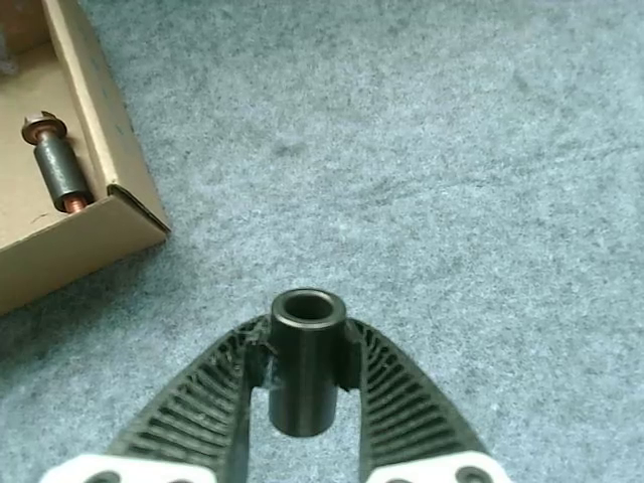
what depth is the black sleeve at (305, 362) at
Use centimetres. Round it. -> Around 11 centimeters
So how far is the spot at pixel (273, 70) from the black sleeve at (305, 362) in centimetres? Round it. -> Around 19 centimeters
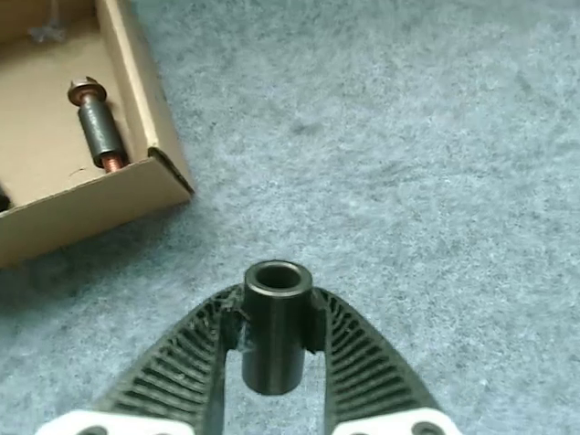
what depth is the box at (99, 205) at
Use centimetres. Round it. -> Around 20 centimeters
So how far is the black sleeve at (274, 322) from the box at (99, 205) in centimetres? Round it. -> Around 13 centimeters
